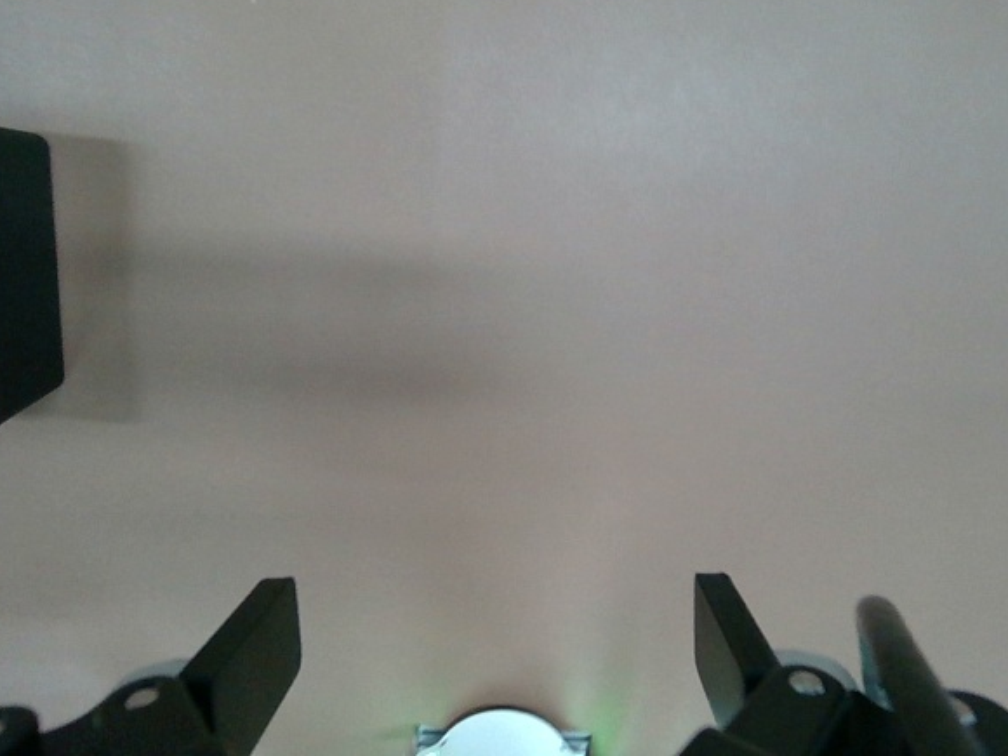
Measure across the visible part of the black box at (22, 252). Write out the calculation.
Real span ~ 22.4 cm
Edges: (22, 132), (22, 409)
Span in pixels = 409 - 132 = 277 px
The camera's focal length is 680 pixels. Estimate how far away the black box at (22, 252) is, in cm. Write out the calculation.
Distance from the camera = focal length * real span / span in pixels = 680 * 22.4 / 277 = 55.0 cm
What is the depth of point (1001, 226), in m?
0.597
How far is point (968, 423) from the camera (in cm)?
64.2
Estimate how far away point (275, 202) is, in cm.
58.1
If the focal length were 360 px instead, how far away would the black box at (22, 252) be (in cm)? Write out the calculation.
Distance from the camera = focal length * real span / span in pixels = 360 * 22.4 / 277 = 29.1 cm
